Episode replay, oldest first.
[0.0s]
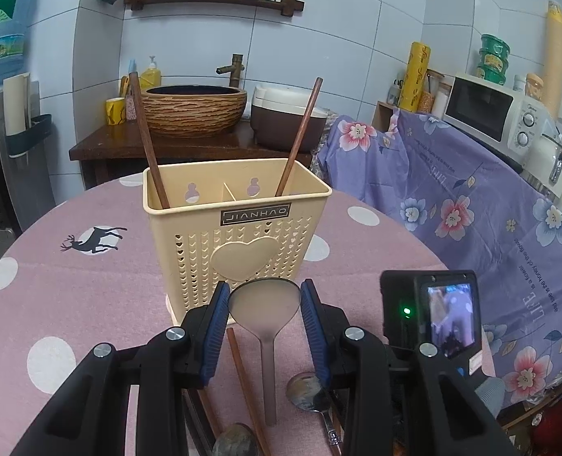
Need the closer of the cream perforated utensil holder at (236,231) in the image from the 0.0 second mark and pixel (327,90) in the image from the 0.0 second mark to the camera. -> The cream perforated utensil holder at (236,231) in the image from the 0.0 second mark
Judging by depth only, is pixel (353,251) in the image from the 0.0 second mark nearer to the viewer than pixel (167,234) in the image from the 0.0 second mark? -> No
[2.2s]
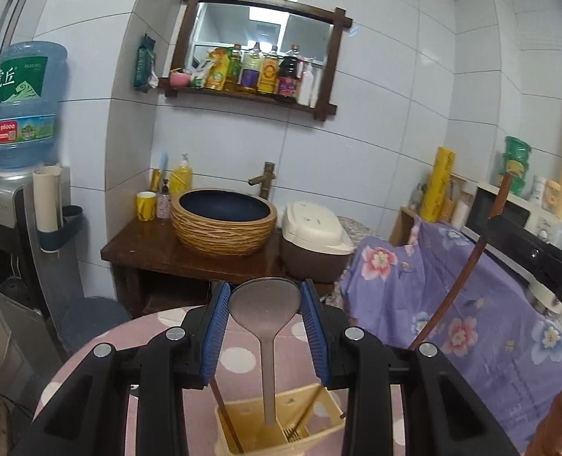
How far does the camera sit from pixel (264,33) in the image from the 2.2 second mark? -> 864 mm
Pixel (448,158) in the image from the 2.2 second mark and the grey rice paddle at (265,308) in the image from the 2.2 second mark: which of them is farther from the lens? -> Pixel (448,158) in the image from the 2.2 second mark
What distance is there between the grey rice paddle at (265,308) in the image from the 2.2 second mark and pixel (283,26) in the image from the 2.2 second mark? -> 1196 mm
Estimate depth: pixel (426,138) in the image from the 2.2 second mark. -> 1125 mm
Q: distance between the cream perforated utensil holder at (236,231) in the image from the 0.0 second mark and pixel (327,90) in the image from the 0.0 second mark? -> 1146 mm
